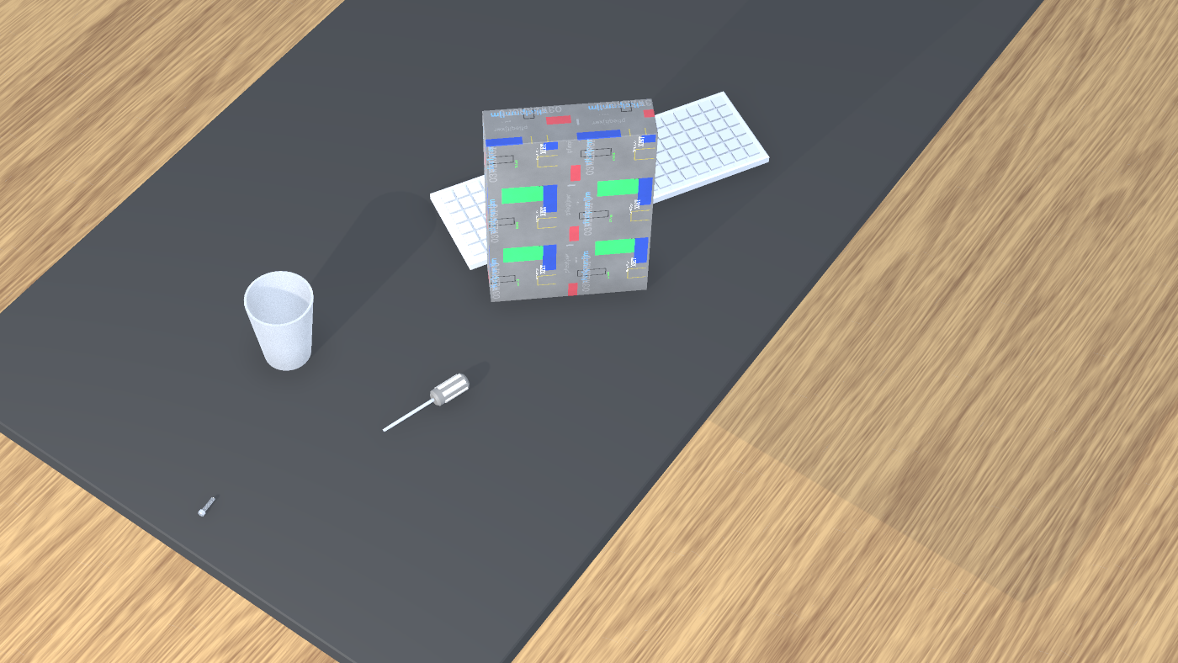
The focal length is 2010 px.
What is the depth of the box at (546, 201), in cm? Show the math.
Physical span ≈ 20.1 cm
Edge pixels: (485, 206), (653, 194)
Apparent span = √((653 − 485)² + (206 − 194)²) = 168 px
Distance = focal length × physical span ÷ apparent span = 2010 × 20.1 ÷ 168 = 240.5 cm
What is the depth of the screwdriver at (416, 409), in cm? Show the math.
Physical span ≈ 12.0 cm
Edge pixels: (383, 430), (467, 378)
Apparent span = √((467 − 383)² + (430 − 378)²) = 99 px
Distance = focal length × physical span ÷ apparent span = 2010 × 12.0 ÷ 99 = 243.6 cm
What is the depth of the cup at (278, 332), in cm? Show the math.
Physical span ≈ 12.0 cm
Edge pixels: (278, 271), (278, 368)
Apparent span = 368 − 271 = 97 px
Distance = focal length × physical span ÷ apparent span = 2010 × 12.0 ÷ 97 = 248.7 cm
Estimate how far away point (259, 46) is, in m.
3.751
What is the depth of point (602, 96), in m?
2.743
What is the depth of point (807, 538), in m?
3.157
